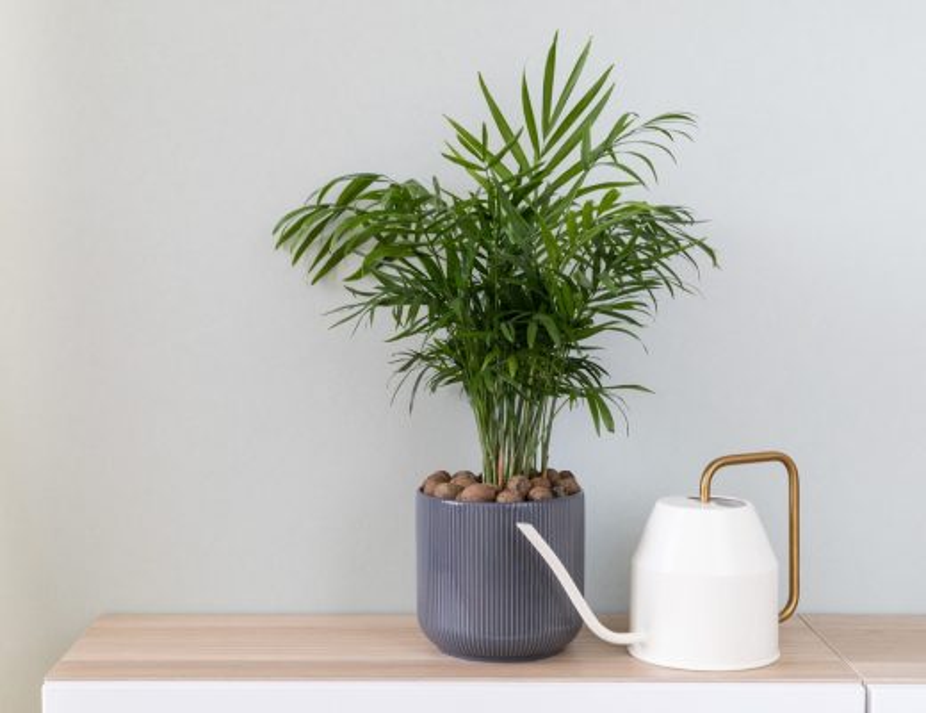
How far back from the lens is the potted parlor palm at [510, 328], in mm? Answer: 1316 millimetres.
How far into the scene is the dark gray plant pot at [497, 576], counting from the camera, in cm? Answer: I'd say 131.6 centimetres.
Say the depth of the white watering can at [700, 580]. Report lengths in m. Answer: Somewhere near 1.301 metres.
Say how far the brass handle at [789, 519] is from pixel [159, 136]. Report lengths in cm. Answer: Estimated: 66.3 centimetres.
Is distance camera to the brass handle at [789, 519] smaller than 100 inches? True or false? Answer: True
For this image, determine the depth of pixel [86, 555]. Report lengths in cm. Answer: The camera is 149.2 centimetres from pixel [86, 555].
